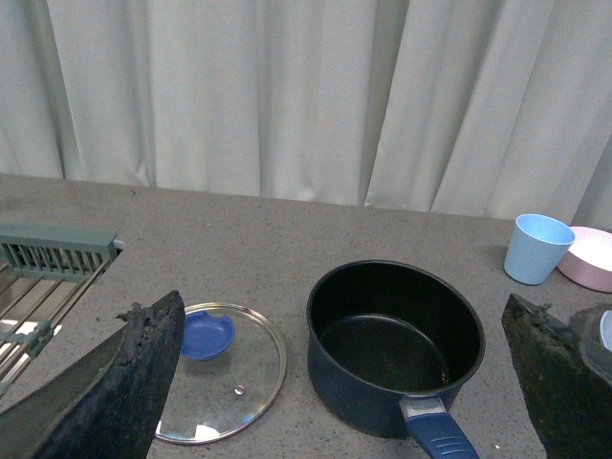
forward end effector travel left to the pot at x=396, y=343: 0.24 m
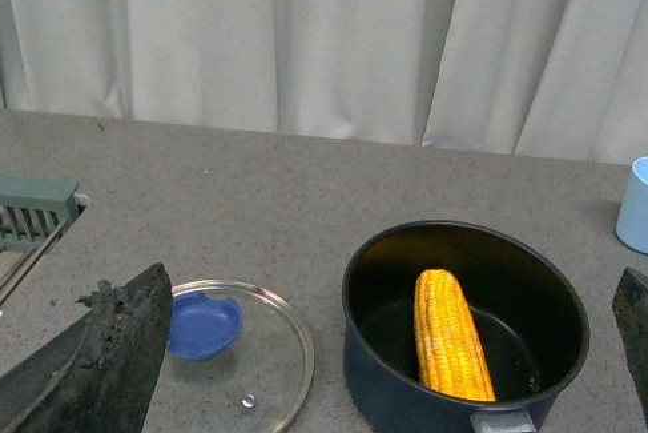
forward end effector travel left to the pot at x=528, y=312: 0.24 m
